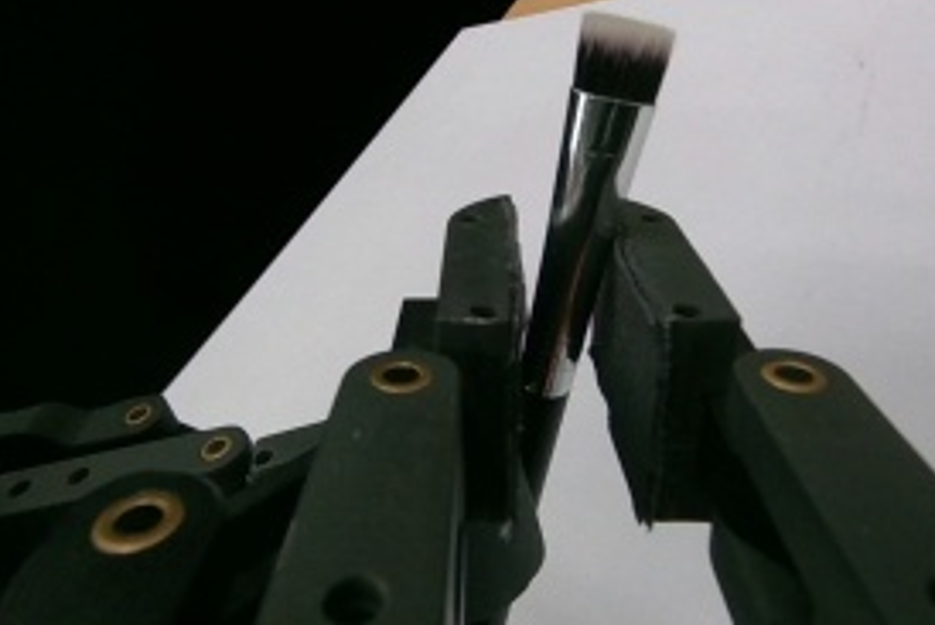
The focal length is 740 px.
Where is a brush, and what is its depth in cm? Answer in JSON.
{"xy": [622, 56], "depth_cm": 8.1}
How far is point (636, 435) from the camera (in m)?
0.083
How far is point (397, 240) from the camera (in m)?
0.443
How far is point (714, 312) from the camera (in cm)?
7.8
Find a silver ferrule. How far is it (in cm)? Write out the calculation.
Position in the image: (609, 121)
Endpoints: (539, 394), (613, 99)
Span in pixels = sqrt((613 - 539)**2 + (394 - 99)**2) = 304 px
Physical span ~ 3.8 cm
Depth = focal length * physical span / span in pixels = 740 * 3.8 / 304 = 9.2 cm
